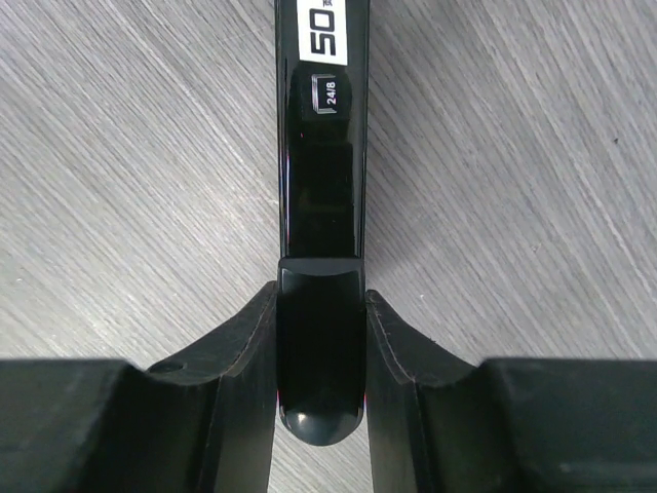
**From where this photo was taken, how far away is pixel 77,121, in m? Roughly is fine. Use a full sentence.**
From where the picture was taken, pixel 77,121 is about 0.16 m away.

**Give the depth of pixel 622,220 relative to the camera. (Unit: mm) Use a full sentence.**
In this image, the depth of pixel 622,220 is roughly 161 mm.

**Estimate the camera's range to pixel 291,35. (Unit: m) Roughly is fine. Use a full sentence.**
The distance from the camera to pixel 291,35 is 0.11 m.

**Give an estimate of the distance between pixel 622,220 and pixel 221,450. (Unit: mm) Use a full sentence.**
The straight-line distance between pixel 622,220 and pixel 221,450 is 172 mm.

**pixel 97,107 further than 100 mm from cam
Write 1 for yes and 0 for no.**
1

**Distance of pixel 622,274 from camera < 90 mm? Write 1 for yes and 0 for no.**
0

